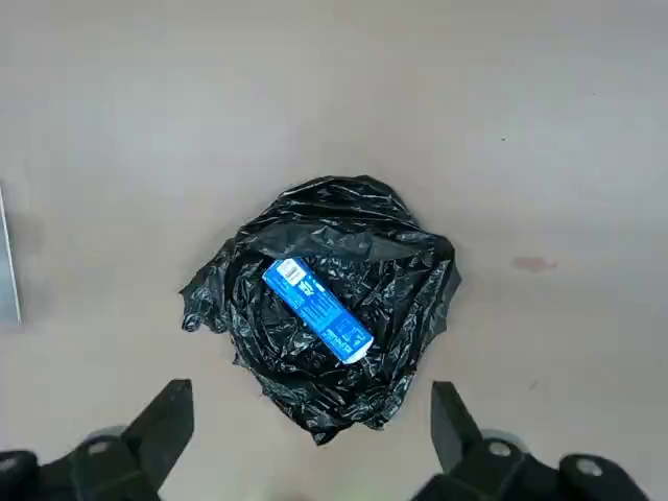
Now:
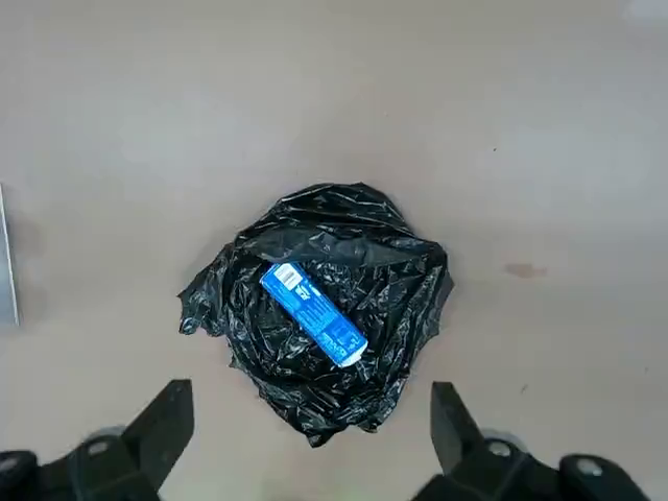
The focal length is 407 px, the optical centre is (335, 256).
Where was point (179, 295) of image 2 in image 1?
[180, 292]
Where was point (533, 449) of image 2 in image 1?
[543, 446]
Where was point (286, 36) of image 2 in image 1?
[287, 23]
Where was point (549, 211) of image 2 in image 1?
[560, 202]
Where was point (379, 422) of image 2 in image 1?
[385, 419]
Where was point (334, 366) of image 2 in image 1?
[339, 363]
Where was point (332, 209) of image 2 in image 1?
[335, 202]
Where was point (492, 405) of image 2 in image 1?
[500, 401]
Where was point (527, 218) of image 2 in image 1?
[537, 210]
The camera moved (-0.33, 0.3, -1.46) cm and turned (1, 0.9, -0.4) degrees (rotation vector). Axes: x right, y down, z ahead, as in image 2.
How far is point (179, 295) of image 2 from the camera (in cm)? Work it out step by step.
Match in image 1: (180, 292)
Lens distortion: small
Corrected for the turn = (180, 292) rotated by (-1, -0.9, 0.4) degrees = (172, 298)
Disparity in x = 172 - 179 = -7 px, too small to triangulate
Estimated depth ≈ 62.5 cm
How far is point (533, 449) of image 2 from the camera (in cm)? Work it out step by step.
Match in image 1: (543, 446)
Lens distortion: small
Corrected for the turn = (543, 446) rotated by (-1, -0.9, 0.4) degrees = (535, 455)
Disparity in y = 455 - 449 = 6 px, too small to triangulate
Estimated depth ≈ 70.0 cm
